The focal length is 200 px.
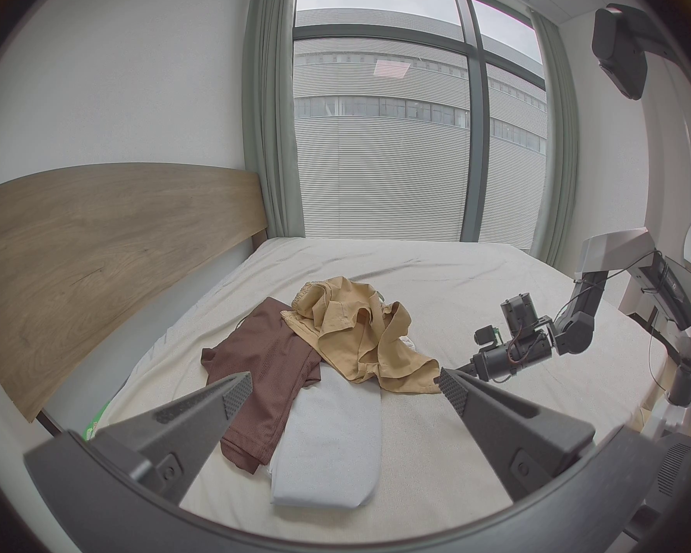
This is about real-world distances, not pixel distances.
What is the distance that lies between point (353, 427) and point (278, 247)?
3.463 feet

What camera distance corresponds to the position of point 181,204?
55.5 cm

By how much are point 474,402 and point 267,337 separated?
1.288ft

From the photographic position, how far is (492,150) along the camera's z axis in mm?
1190

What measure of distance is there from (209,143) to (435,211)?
1.573m

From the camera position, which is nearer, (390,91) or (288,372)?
(288,372)

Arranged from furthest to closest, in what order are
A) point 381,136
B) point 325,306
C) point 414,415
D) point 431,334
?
point 381,136
point 431,334
point 325,306
point 414,415

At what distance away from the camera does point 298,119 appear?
119.1 cm

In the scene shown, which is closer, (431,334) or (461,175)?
(431,334)

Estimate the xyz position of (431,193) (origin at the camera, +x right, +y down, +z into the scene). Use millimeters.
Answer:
(675, -642, 1428)

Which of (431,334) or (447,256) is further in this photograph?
(447,256)

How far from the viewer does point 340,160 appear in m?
1.323

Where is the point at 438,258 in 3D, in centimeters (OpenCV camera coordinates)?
(51.1, -10.1, 105.0)

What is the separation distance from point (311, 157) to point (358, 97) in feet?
1.881

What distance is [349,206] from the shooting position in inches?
56.81

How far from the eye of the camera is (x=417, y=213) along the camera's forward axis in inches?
58.34

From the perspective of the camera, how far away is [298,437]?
244mm

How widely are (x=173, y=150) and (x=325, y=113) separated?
3.542 feet

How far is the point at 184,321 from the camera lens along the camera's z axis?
507 millimetres

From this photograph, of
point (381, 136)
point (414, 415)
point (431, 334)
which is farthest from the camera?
point (381, 136)

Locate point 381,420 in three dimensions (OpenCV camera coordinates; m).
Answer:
(0.062, 0.246, 0.297)

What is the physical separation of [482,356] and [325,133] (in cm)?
154.8

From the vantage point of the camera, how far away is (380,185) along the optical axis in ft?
4.588
